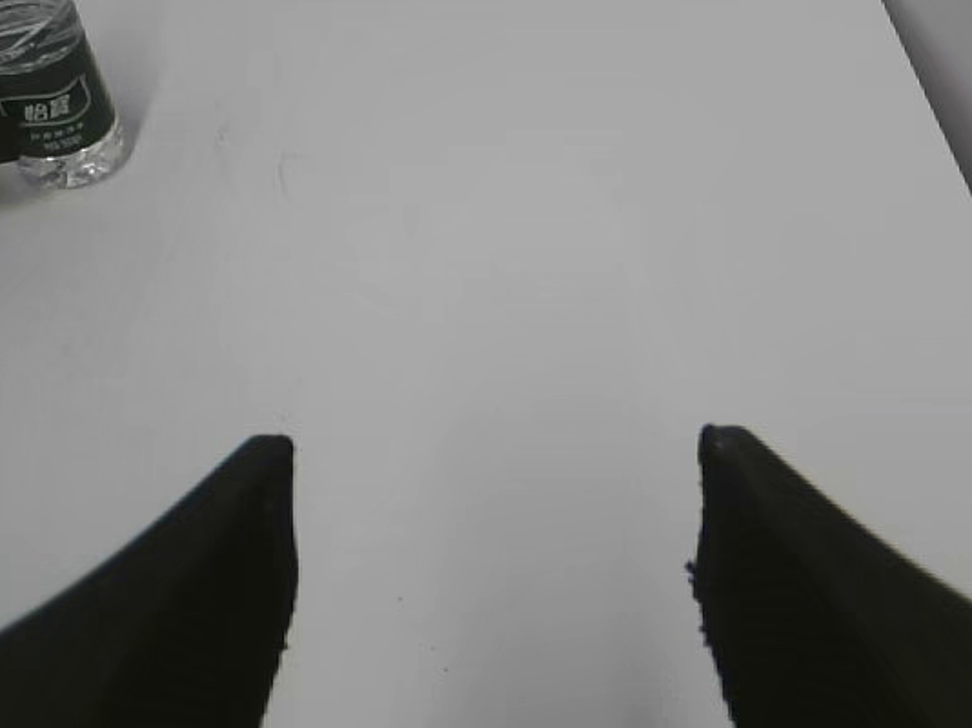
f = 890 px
Operator: gripper to the bottle at (39, 62) move?? left right up down fwd back
Robot: 8.3 in to the left; 0.2 in up; 13.5 in forward
